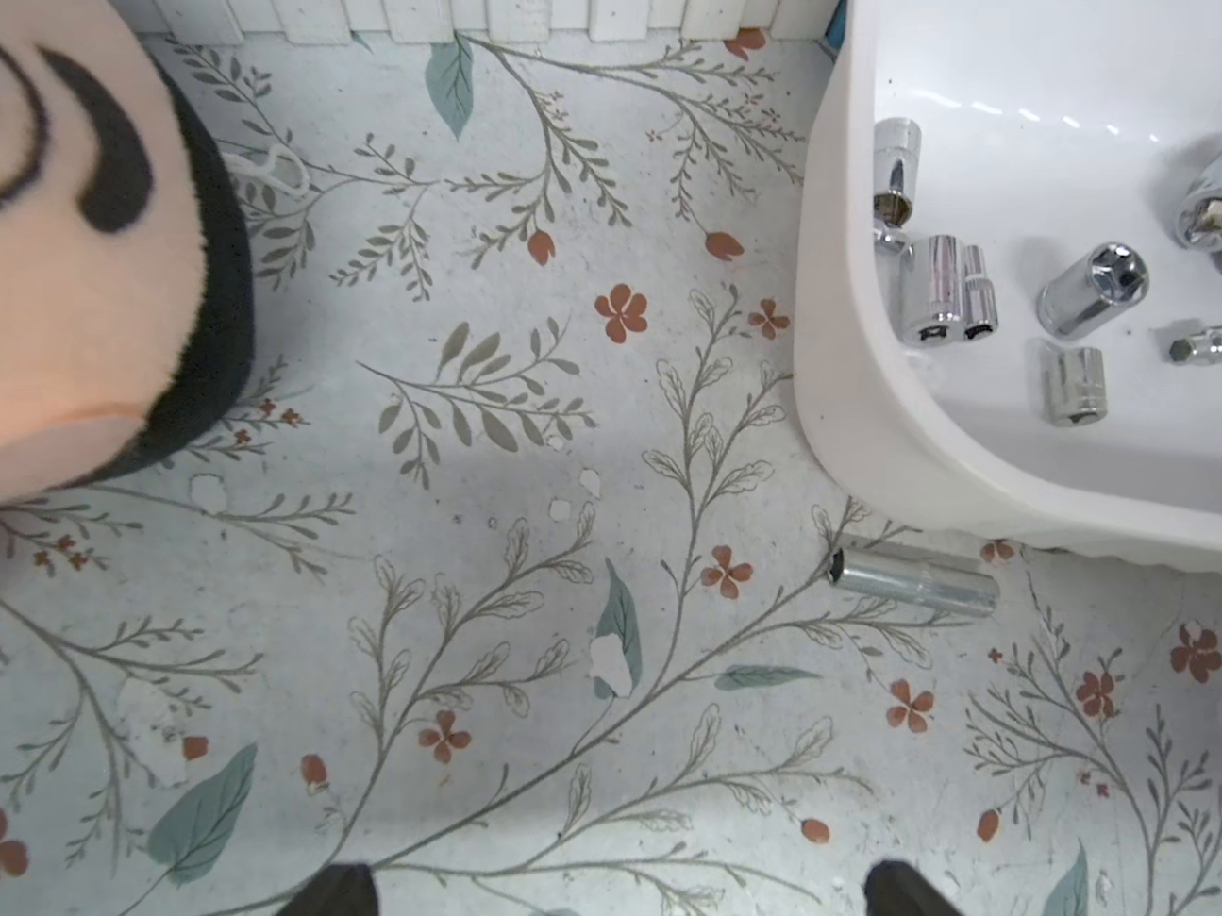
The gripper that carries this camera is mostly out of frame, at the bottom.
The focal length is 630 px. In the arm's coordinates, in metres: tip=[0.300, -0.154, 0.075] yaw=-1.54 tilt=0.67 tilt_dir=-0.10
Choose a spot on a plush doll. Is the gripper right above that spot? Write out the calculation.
Plush doll: pixel (12, 341)
Where the gripper would land: (607, 801)
Gap right in the picture ≈ -0.097 m
Gap up in the picture ≈ 0.078 m
Picture right, in the arm's axes = (cos(yaw), sin(yaw)) = (cos(-1.54), sin(-1.54)) = (0.031, -1.000)
Picture up, in the arm's axes = (-sin(yaw), cos(yaw)) = (1.000, 0.031)
Move = gap right · picture right + gap up · picture up = -0.097 · (0.031, -1.000) + 0.078 · (1.000, 0.031) = (0.075, 0.099) m
New position = tip + move = (0.300, -0.154) + (0.075, 0.099) = (0.375, -0.055) m
Length of the move = √(0.075² + 0.099²) = 0.124 m
Lined up (within 0.02 m)? 0.124 ≥ 0.02, so no
